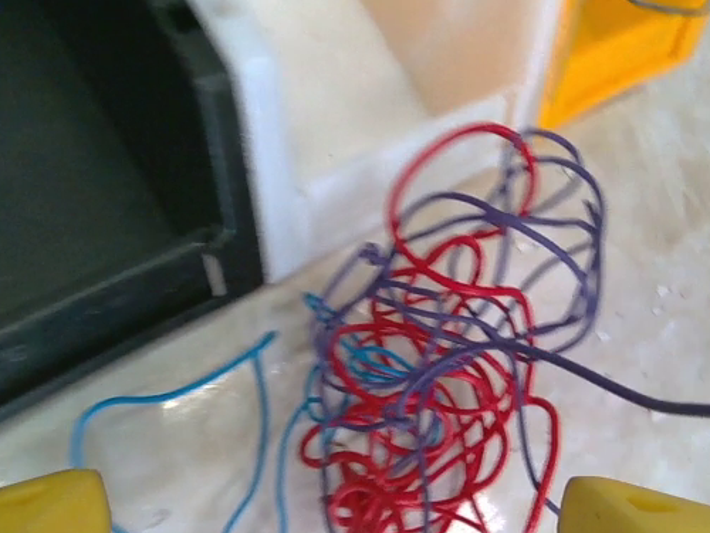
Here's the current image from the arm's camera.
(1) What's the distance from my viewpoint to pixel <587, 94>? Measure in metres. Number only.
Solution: 0.235
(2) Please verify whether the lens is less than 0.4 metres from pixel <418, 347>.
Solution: yep
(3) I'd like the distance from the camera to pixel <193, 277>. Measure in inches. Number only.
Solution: 5.9
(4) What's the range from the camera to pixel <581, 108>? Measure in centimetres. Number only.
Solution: 23.7
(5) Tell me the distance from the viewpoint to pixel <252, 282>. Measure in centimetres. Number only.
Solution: 16.1
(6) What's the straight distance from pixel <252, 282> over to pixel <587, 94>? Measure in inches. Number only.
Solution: 6.4
